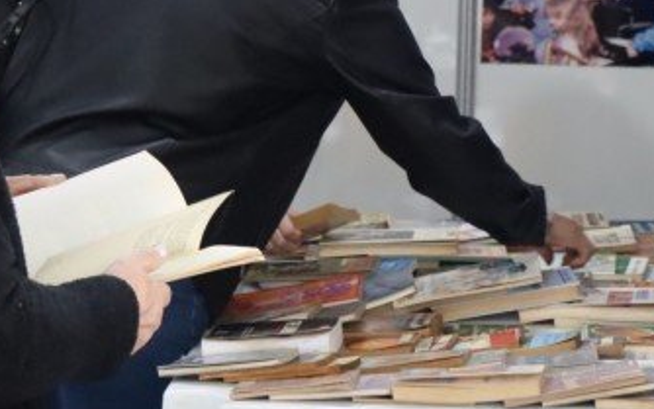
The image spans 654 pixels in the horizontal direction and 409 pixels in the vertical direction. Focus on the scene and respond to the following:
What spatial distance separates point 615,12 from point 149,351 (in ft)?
6.45

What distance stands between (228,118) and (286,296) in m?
0.26

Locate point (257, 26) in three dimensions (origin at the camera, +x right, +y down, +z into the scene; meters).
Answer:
(-0.09, -0.23, 2.51)

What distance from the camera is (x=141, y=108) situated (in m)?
2.53

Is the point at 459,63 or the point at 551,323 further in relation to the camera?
the point at 459,63

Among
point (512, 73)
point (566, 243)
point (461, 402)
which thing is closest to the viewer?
point (461, 402)

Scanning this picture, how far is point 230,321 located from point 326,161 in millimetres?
1815

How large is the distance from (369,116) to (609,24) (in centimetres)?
175

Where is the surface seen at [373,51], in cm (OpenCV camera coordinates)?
(6, -20, 252)

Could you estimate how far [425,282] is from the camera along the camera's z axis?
8.81 feet

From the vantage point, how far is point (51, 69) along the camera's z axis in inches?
102

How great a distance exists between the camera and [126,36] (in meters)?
2.55

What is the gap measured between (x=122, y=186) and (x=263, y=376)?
37 centimetres

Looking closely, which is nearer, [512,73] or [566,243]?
[566,243]

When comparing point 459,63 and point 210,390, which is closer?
point 210,390

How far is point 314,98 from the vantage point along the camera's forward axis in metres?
2.65

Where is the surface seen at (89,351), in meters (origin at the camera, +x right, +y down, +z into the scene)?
(-0.21, 0.13, 1.74)

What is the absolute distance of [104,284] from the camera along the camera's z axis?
1788mm

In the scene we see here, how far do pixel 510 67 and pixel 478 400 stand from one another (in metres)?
2.08

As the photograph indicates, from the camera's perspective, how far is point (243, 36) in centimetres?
252

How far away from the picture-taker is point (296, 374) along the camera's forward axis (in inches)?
90.8

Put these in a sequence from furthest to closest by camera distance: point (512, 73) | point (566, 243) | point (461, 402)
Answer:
1. point (512, 73)
2. point (566, 243)
3. point (461, 402)

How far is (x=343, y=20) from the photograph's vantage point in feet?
8.23
